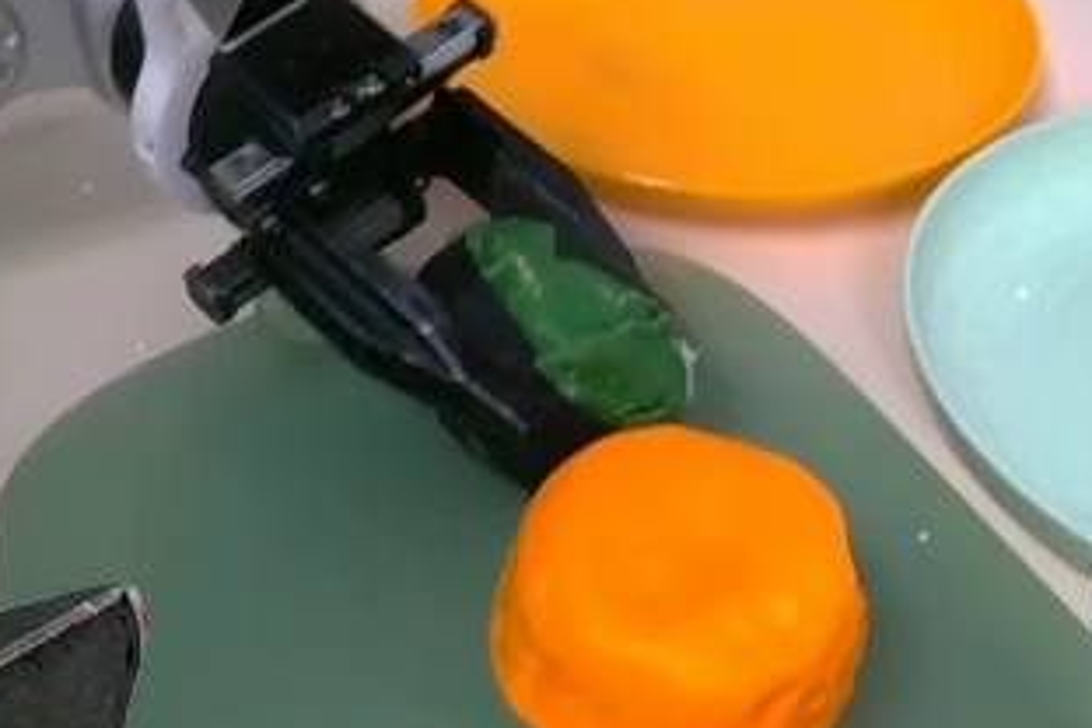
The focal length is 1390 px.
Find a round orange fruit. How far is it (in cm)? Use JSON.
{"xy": [677, 638], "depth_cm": 23.8}
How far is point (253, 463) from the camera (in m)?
0.332
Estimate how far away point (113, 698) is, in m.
0.095
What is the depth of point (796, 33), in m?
0.462
